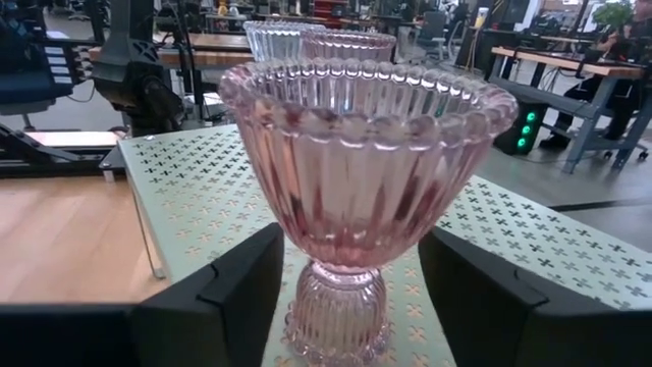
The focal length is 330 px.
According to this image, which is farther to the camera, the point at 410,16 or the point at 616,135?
the point at 410,16

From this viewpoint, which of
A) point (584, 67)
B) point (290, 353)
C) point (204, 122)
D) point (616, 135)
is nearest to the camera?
point (290, 353)

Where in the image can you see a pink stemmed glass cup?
(363, 162)

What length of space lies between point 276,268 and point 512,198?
189 mm

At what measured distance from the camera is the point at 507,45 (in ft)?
10.751

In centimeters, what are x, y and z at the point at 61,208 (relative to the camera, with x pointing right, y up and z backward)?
(-32.3, -3.3, -40.2)

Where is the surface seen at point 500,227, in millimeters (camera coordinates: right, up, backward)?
(101, -26, -189)

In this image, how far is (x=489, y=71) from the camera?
350.3cm

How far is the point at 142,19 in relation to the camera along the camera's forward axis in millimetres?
426

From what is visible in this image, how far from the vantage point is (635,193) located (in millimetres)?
2492

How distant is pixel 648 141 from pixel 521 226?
14.906 ft

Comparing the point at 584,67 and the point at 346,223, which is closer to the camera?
the point at 346,223

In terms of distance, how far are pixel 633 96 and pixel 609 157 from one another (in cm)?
74.8

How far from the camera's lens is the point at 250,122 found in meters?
0.069

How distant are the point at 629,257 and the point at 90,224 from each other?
0.478 meters

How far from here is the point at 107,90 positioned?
0.433 metres

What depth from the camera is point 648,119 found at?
8.866 ft

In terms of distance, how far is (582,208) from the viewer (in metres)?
2.236
